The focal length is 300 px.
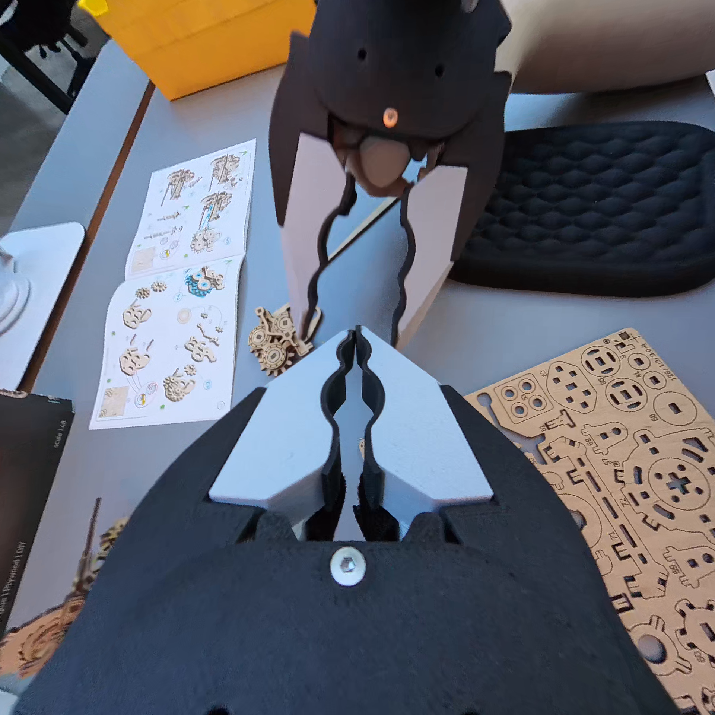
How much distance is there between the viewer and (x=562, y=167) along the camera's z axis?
0.21 metres

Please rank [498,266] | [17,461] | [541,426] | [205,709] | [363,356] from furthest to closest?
[17,461], [498,266], [541,426], [363,356], [205,709]

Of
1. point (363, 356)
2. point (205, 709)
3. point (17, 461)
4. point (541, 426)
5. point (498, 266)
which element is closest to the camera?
point (205, 709)

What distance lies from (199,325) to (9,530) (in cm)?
20.4

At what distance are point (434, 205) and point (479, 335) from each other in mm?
95

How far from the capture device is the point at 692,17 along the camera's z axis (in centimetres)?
17.8

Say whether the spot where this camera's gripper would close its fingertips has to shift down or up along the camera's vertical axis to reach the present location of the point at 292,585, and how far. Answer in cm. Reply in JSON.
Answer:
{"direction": "down", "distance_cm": 5.1}

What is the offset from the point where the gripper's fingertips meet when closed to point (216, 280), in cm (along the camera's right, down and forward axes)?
(-12.6, -5.5, 11.7)

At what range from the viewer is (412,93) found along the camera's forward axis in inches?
4.73

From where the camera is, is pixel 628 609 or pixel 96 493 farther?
pixel 96 493

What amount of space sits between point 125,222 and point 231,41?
0.24 m

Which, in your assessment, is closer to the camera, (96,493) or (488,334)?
(488,334)

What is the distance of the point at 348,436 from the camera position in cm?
20.3

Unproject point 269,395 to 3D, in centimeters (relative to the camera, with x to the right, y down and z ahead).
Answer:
(-2.7, 1.2, 9.3)

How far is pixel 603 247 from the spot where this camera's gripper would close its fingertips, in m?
0.16

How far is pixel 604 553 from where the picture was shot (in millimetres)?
150

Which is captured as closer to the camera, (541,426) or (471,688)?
(471,688)

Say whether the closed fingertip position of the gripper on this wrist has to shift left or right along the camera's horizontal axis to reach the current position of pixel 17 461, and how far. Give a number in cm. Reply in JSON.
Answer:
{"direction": "left", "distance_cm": 26.2}

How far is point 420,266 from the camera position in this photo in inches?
5.97

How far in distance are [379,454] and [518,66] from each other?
9.80 inches

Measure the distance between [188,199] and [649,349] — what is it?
42.0 cm

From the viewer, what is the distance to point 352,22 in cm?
11.2

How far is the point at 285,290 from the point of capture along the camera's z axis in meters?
0.26

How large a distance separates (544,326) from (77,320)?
42.9 cm

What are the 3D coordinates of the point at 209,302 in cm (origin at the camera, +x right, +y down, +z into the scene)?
(-13.0, -4.9, 26.5)

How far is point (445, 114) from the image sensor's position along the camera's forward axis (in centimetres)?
12.2

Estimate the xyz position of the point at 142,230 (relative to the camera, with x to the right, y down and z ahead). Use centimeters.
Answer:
(-23.7, -14.0, 33.1)
